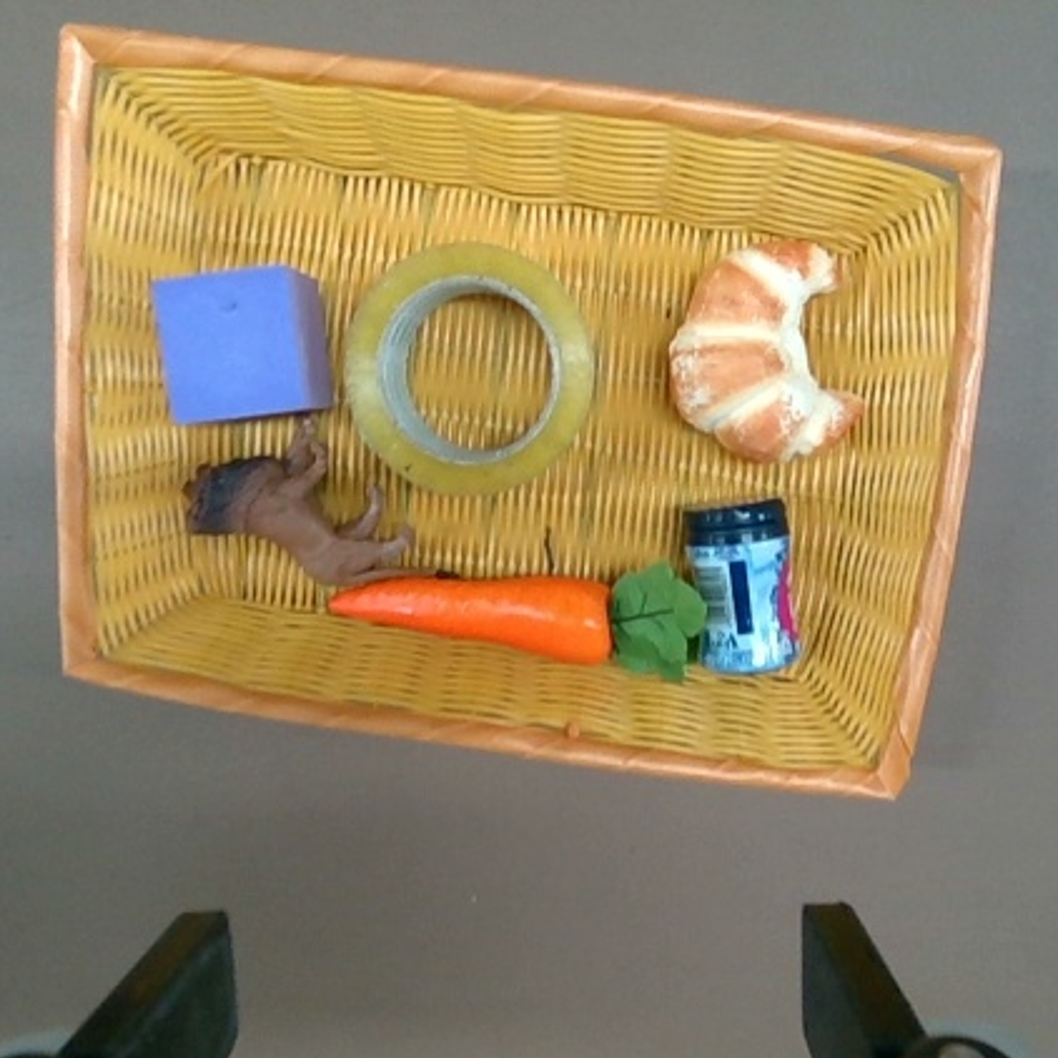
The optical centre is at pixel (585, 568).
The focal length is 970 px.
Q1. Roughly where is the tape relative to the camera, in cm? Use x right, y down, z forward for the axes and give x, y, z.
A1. (-6.7, -12.8, 42.5)

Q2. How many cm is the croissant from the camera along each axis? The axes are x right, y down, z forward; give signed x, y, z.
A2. (7.0, -8.0, 42.8)

